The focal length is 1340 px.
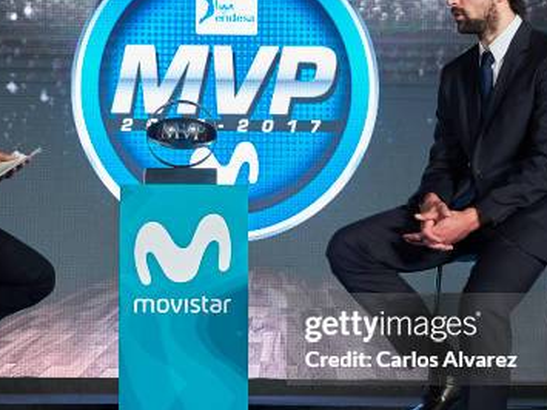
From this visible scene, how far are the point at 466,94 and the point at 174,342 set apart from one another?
3.87 feet

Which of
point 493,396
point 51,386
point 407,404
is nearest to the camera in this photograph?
point 493,396

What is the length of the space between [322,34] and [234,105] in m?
0.49

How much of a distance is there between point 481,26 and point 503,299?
0.88 meters

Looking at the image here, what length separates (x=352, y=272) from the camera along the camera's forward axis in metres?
4.09

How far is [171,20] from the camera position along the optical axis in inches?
227

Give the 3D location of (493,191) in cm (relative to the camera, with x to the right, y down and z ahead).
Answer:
(62, -4, 384)

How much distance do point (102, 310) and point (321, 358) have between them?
100cm

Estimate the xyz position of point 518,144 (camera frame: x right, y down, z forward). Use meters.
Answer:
(0.72, -0.18, 4.01)

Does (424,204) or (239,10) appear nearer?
(424,204)

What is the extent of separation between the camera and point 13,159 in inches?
159

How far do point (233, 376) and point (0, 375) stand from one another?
6.12 feet

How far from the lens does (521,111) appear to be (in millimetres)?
3991

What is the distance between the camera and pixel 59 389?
18.2ft

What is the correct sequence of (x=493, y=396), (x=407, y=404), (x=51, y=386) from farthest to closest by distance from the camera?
(x=51, y=386)
(x=407, y=404)
(x=493, y=396)

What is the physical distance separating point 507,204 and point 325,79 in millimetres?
2100

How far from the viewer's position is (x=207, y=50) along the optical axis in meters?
5.75

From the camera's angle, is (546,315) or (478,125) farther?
(546,315)

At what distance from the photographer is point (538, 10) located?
5.76m

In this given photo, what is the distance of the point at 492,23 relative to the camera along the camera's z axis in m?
4.13

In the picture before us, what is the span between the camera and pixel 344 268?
4.09m

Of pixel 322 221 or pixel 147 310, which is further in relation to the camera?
pixel 322 221

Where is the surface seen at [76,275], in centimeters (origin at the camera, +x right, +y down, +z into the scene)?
(-84, 30, 566)
